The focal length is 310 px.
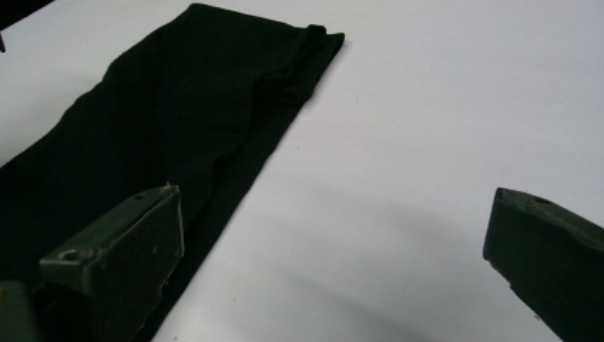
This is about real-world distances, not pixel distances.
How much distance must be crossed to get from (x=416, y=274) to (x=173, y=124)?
0.214 meters

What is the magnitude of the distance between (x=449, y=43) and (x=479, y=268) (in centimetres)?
19.5

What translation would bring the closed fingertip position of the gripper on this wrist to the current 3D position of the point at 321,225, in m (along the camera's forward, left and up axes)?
(0.063, -0.002, -0.025)

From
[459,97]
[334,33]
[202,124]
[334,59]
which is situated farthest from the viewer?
[334,33]

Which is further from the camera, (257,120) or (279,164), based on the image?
(257,120)

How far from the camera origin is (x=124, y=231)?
0.064 meters

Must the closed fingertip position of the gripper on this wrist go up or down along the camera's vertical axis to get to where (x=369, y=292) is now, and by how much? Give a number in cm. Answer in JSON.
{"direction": "down", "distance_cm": 5.2}

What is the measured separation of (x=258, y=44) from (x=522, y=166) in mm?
243

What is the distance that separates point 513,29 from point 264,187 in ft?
0.793

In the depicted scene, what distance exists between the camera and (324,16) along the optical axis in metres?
0.331

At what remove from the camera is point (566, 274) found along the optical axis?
6.7 centimetres

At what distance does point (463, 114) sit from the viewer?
0.206m

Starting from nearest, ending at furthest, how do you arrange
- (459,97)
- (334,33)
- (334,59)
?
(459,97), (334,59), (334,33)

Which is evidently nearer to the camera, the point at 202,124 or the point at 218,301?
the point at 218,301

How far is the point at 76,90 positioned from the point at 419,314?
0.384m

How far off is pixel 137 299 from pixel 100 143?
0.203 metres

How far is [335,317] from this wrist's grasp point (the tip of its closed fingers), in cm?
7.0

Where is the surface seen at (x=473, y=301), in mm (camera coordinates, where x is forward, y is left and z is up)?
(137, -77, -58)

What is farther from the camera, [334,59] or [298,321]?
[334,59]

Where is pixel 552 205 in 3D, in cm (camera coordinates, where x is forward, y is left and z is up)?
(7.8, -6.3, -0.9)

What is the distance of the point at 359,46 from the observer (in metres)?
0.282

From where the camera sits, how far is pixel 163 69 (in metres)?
0.286

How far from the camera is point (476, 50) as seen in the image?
0.804ft

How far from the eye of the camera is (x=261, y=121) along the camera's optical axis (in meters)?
0.238

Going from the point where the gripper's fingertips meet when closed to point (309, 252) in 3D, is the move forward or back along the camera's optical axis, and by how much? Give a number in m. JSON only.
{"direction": "forward", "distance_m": 0.055}

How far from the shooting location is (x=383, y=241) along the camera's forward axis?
162 mm

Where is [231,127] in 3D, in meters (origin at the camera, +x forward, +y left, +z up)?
(0.236, 0.054, 0.033)
